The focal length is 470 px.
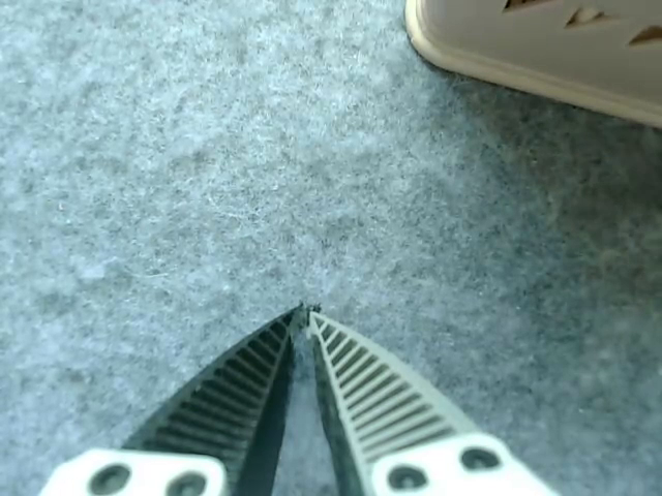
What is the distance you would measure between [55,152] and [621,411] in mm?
186

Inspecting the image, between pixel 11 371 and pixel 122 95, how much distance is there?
9.2cm

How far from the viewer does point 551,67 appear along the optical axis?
0.442 feet

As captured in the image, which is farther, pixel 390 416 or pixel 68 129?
pixel 68 129

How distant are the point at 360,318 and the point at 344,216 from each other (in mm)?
31

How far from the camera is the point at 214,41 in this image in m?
0.149

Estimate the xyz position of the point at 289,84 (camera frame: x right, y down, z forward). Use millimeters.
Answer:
(-13, -51, 146)

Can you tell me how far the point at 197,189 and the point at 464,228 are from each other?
82mm

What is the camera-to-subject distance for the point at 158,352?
0.141m

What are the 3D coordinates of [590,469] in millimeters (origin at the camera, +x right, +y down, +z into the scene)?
(71, 61, 129)

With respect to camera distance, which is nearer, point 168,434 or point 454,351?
point 168,434

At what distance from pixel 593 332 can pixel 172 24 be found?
0.521 feet

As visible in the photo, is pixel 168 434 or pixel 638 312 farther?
pixel 638 312

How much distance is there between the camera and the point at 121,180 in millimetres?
147

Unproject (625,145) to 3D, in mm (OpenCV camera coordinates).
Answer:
(86, -30, 138)

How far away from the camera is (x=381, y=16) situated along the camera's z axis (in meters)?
0.147

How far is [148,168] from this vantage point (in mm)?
147

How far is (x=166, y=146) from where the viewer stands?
14.7 cm

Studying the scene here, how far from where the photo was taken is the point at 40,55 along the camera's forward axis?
6.03 inches

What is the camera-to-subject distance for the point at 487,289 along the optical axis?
0.136 metres

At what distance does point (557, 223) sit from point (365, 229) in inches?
2.19
